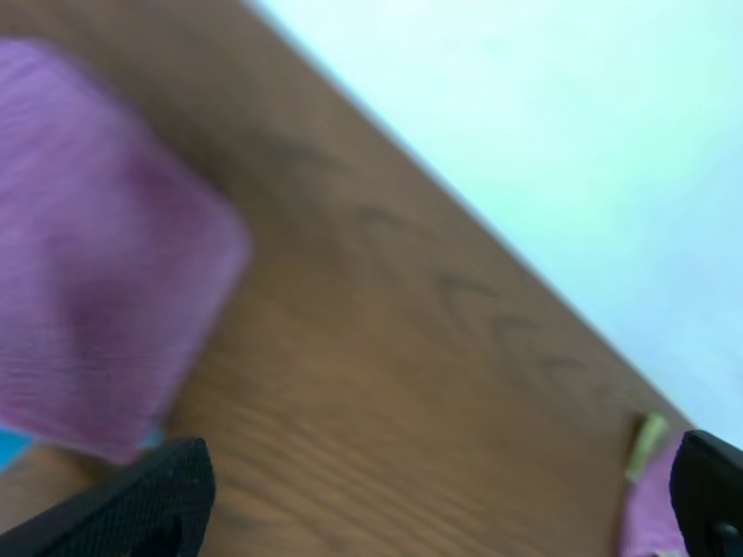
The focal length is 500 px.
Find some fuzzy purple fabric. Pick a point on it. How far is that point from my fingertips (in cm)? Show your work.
Where the fingertips would meet: pixel (428, 457), depth ≈ 9.5 cm
Fuzzy purple fabric: pixel (93, 246), depth ≈ 20.9 cm
Forward = object depth - fingertip depth = 20.9 - 9.5 = 11.4 cm
Right of the fingertips ≈ -14.2 cm
Down from the fingertips ≈ -4.7 cm
Distance = sqrt(forward^2 + right^2 + down^2) = sqrt(11.4^2 + (-14.2)^2 + (-4.7)^2) = 18.8 cm
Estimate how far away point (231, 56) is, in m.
0.373
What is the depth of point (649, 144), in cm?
48.3
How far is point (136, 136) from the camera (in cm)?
22.0
